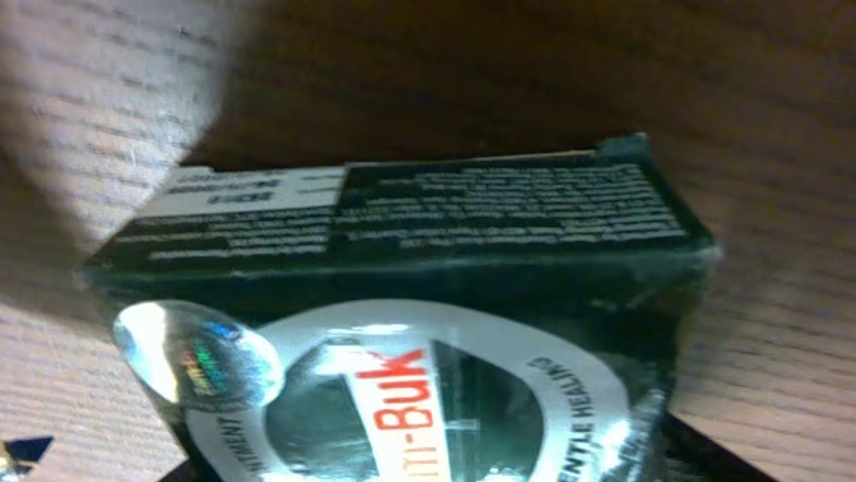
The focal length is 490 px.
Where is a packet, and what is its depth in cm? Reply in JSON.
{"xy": [399, 325], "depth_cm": 4.9}
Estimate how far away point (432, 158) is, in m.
0.065
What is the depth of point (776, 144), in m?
0.062
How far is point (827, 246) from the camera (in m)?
0.071
